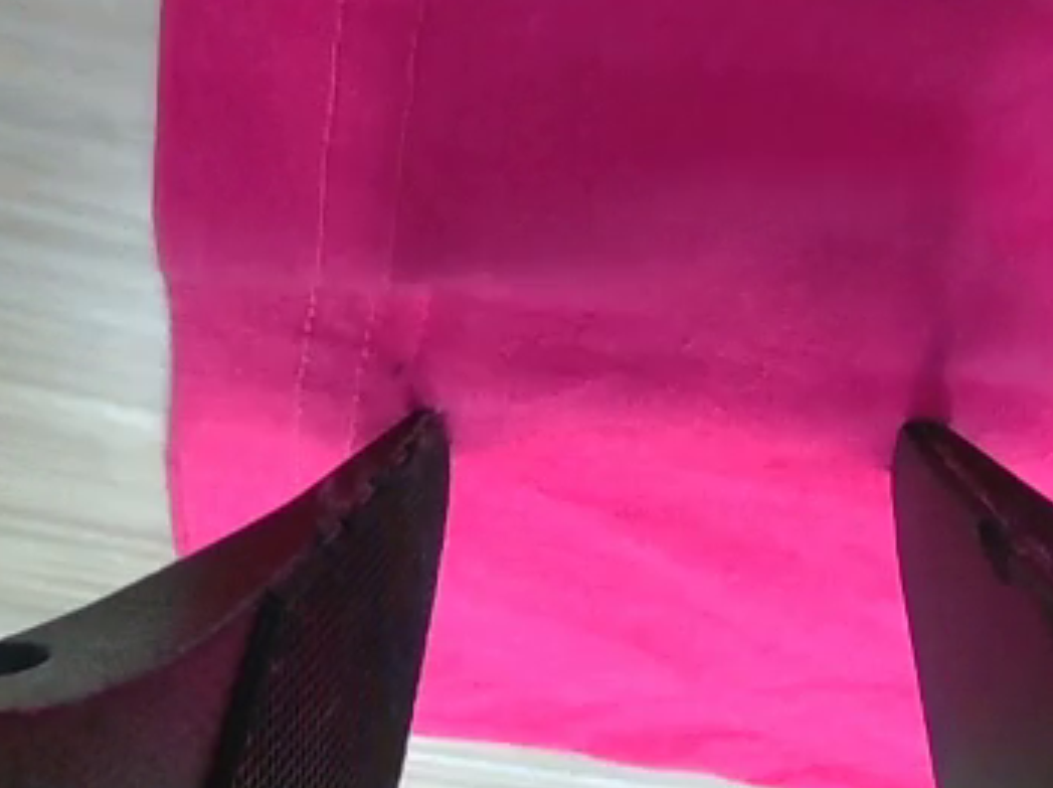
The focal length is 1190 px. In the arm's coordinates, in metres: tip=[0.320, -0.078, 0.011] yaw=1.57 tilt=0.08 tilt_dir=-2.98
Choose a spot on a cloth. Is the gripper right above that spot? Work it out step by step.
Cloth: pixel (758, 16)
Where the gripper would land: (680, 428)
Offset right in the picture ≈ 0.007 m
Offset up in the picture ≈ 0.061 m
Picture right, in the arm's axes = (cos(yaw), sin(yaw)) = (cos(1.57), sin(1.57)) = (0.001, 1.000)
Picture up, in the arm's axes = (-sin(yaw), cos(yaw)) = (-1.000, 0.001)
Move = offset right × picture right + offset up × picture up = 0.007 × (0.001, 1.000) + 0.061 × (-1.000, 0.001) = (-0.061, 0.007) m
Goal = tip + move = (0.320, -0.078) + (-0.061, 0.007) = (0.259, -0.071) m
Distance to move = √((-0.061)² + 0.007²) = 0.061 m
Lined up (within 0.02 m)? 0.061 ≥ 0.02, so no
